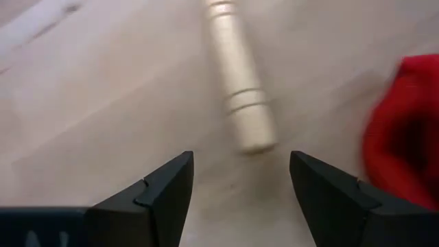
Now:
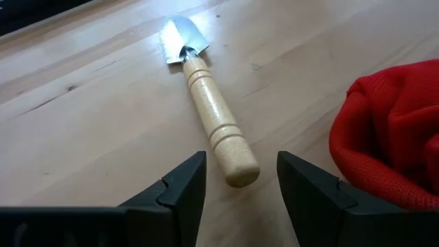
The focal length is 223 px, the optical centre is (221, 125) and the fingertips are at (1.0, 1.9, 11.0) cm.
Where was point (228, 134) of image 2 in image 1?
[247, 103]
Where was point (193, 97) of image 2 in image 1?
[212, 40]
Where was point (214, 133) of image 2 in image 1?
[231, 98]
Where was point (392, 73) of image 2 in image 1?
out of view
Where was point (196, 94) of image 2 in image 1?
[215, 38]
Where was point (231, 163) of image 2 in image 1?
[245, 137]
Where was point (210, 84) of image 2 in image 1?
[233, 26]
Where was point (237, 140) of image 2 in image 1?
[256, 112]
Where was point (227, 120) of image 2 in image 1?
[249, 83]
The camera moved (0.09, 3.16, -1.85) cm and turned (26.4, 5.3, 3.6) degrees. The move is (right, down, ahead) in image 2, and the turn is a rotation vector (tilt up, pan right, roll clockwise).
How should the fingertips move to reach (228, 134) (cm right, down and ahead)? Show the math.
Same point in image 1: (247, 103)
Lens distortion: small
Corrected for the turn = (247, 103) rotated by (-26.4, -5.3, -3.6) degrees = (229, 208)
Disparity in y = 208 - 134 = 74 px
Pixels from centre = 208 - 125 = 83 px
Depth = (focal length × move down - pixels from centre × move ahead) / disparity = (223 × 3.16 - 83 × (-1.85)) / 74 = (704.68 - (-153.55)) / 74 = 858.23 / 74 = 11.6 cm
Right of the camera = (x - centre x) × depth / focal length = (228 - 221) × 11.6 / 223 = 0.4 cm
Down from the camera = (y - centre y) × depth / focal length = (134 - 125) × 11.6 / 223 = 0.5 cm
Offset = (right, down, depth) - fingertips = (0.4, 0.5, 11.6) - (1.0, 1.9, 11.0) = (-0.6, -1.4, 0.6) cm
Between the fingers? maybe
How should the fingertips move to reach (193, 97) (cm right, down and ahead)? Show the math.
Same point in image 1: (212, 40)
Lens distortion: small
Corrected for the turn = (212, 40) rotated by (-26.4, -5.3, -3.6) degrees = (190, 148)
Disparity in y = 148 - 97 = 51 px
Pixels from centre = 148 - 125 = 23 px
Depth = (focal length × move down - pixels from centre × move ahead) / disparity = (223 × 3.16 - 23 × (-1.85)) / 51 = (704.68 - (-42.55)) / 51 = 747.23 / 51 = 14.7 cm
Right of the camera = (x - centre x) × depth / focal length = (193 - 221) × 14.7 / 223 = -1.8 cm
Down from the camera = (y - centre y) × depth / focal length = (97 - 125) × 14.7 / 223 = -1.8 cm
Offset = (right, down, depth) - fingertips = (-1.8, -1.8, 14.7) - (1.0, 1.9, 11.0) = (-2.8, -3.7, 3.7) cm
Between the fingers? no
